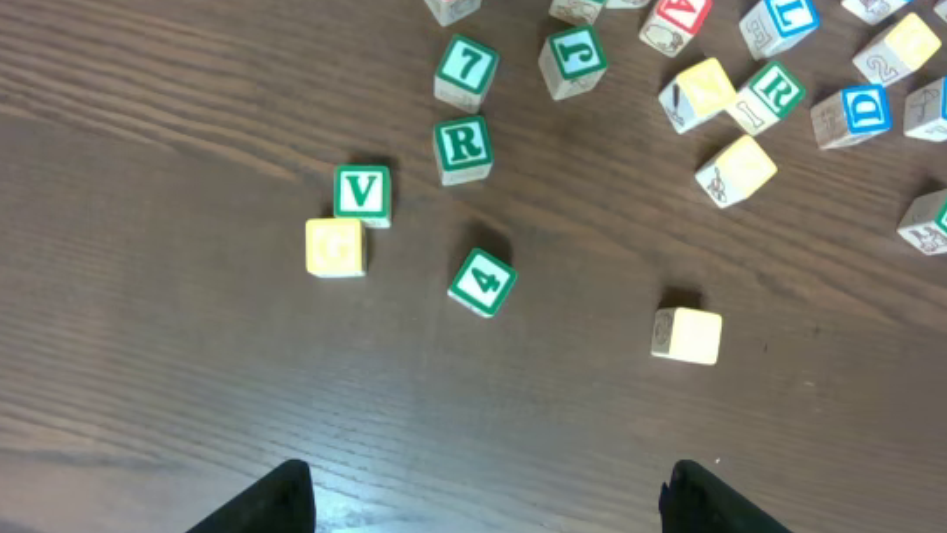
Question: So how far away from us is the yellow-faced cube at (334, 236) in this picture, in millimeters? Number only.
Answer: 319

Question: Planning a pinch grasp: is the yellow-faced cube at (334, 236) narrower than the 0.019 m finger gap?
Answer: no

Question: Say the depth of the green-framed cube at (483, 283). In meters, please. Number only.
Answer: 0.326

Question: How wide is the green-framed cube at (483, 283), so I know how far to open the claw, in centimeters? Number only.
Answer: 3.1

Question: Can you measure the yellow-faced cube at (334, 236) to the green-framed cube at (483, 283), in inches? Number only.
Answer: 3.5

